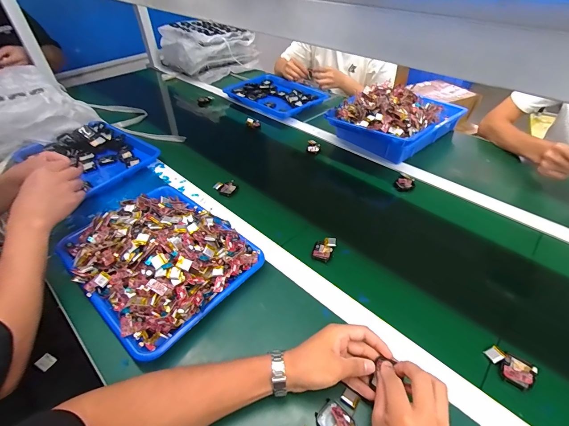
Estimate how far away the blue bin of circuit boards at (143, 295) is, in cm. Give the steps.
Opposite edges: (109, 328), (229, 224)
Real size ≈ 29.0 cm
Size in the image = √((229 − 109)² + (328 − 224)²) = 159 px
Focal length ≈ 300 px
Distance from the camera = focal length × real size / size in the image = 300 × 29.0 / 159 = 54.7 cm
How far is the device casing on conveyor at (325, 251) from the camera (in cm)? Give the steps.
Opposite edges: (331, 237), (322, 261)
Real size ≈ 5.1 cm
Size in the image = √((331 − 322)² + (261 − 237)²) = 26 px
Distance from the camera = focal length × real size / size in the image = 300 × 5.1 / 26 = 58.8 cm
